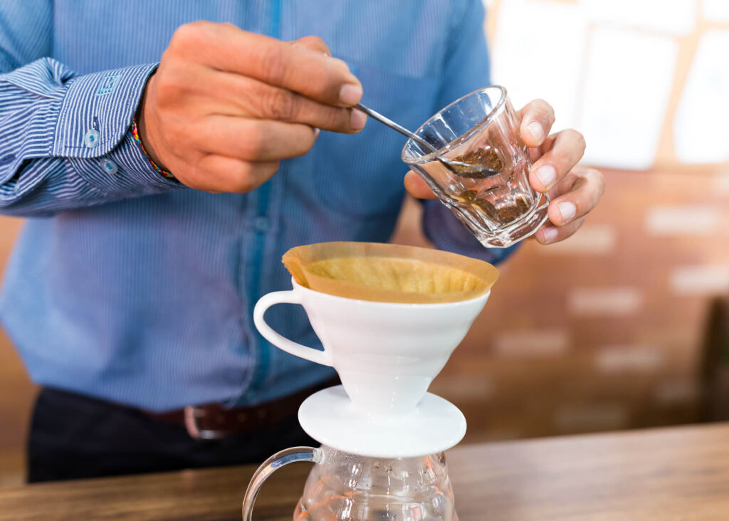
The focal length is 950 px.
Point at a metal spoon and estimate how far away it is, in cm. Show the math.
Pixel: (427, 146)
Opposite edges: (356, 104), (494, 175)
Apparent span = √((494 - 356)² + (175 - 104)²) = 155 px
Physical span ≈ 9.4 cm
Distance from the camera = focal length · physical span / apparent span = 950 · 9.4 / 155 = 57.6 cm
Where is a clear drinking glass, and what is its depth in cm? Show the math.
Pixel: (483, 147)
Opposite edges: (450, 104), (518, 240)
Apparent span = √((518 - 450)² + (240 - 104)²) = 152 px
Physical span ≈ 9.6 cm
Distance from the camera = focal length · physical span / apparent span = 950 · 9.6 / 152 = 60.0 cm
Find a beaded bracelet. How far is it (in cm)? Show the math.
Pixel: (144, 150)
Opposite edges: (132, 118), (175, 180)
Apparent span = √((175 - 132)² + (180 - 118)²) = 75 px
Physical span ≈ 4.8 cm
Distance from the camera = focal length · physical span / apparent span = 950 · 4.8 / 75 = 60.8 cm
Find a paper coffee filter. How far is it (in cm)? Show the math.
Pixel: (389, 272)
Opposite edges: (283, 262), (495, 281)
Apparent span = √((495 - 283)² + (281 - 262)²) = 213 px
Physical span ≈ 12.2 cm
Distance from the camera = focal length · physical span / apparent span = 950 · 12.2 / 213 = 54.4 cm
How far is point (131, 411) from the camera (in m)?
0.81
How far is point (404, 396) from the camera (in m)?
0.53
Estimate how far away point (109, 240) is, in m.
0.77
